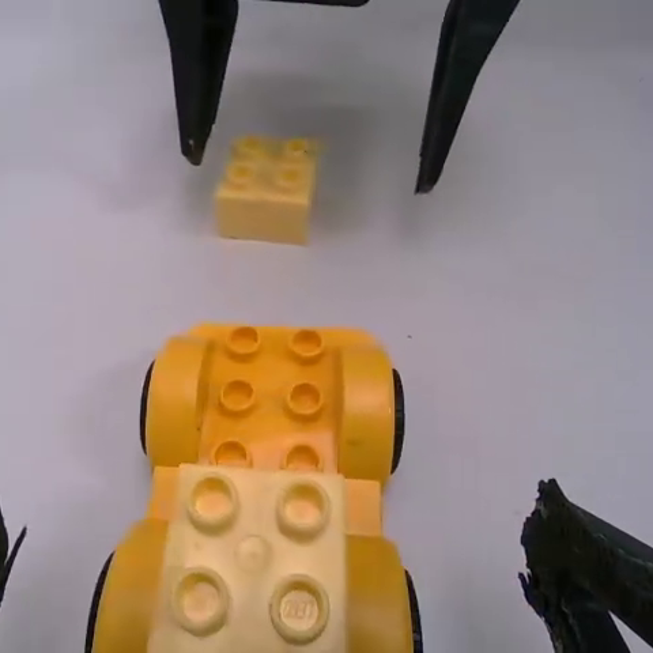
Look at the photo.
Q: Under 0.051 m from my fingertips to the loose-standing yellow block seen at (264,196)? (yes/no)
A: no
